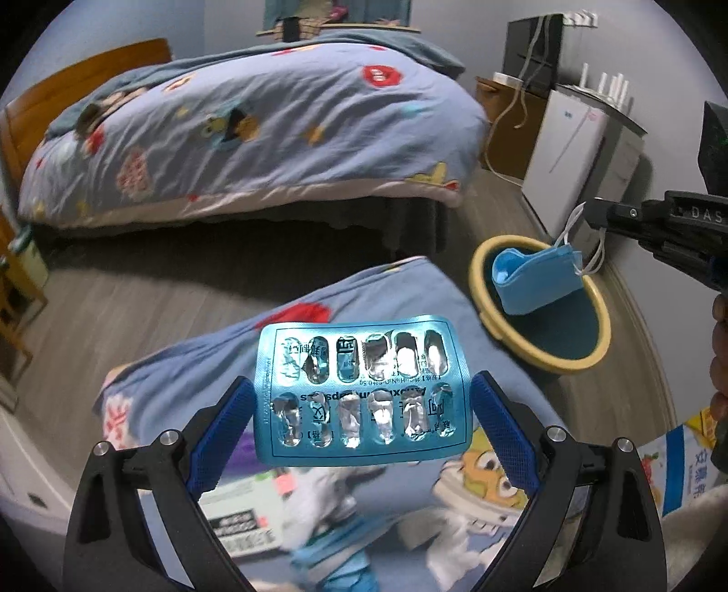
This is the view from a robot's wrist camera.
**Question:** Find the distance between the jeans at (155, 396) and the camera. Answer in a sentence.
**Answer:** The camera can't see the jeans from here.

**Question:** From this vantage point, how far off is pixel (390, 79)? Answer in a sentence.
**Answer:** Pixel (390, 79) is at a depth of 0.392 metres.

**Question:** Can the camera see the blue face mask right now? (yes/no)
**Answer:** Yes

**Question:** I'd like the distance from the camera to the cartoon-print quilt at (401, 296). Answer in a sentence.
**Answer:** The camera is separated from the cartoon-print quilt at (401, 296) by 0.366 metres.

**Question:** Point to an emptied blue blister pack, then give the depth in m.
**Answer:** (360, 396), 0.109 metres

**Question:** Give the 3D distance separating pixel (386, 472) and pixel (470, 413). Answer in a sentence.
**Answer:** The direct distance between pixel (386, 472) and pixel (470, 413) works out to 0.177 metres.

